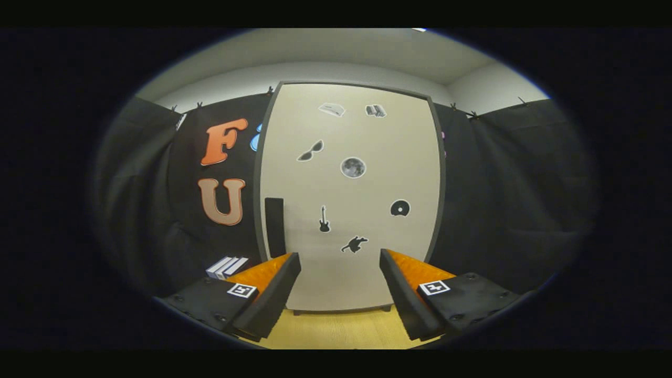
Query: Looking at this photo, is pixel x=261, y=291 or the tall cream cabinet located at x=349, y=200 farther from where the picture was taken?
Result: The tall cream cabinet located at x=349, y=200.
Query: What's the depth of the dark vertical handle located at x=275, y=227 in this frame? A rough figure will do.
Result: Roughly 35 cm.
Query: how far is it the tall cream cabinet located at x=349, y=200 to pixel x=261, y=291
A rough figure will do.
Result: Roughly 30 cm.
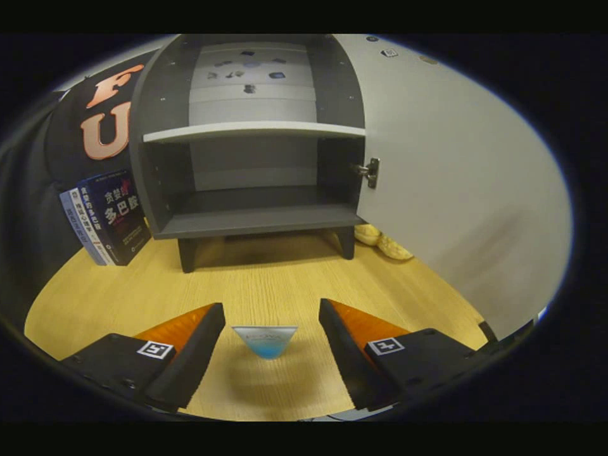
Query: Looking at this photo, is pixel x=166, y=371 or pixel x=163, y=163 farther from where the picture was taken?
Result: Pixel x=163, y=163.
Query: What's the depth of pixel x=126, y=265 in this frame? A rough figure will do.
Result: Roughly 34 cm.
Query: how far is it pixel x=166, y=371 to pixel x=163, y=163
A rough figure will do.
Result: Roughly 41 cm.
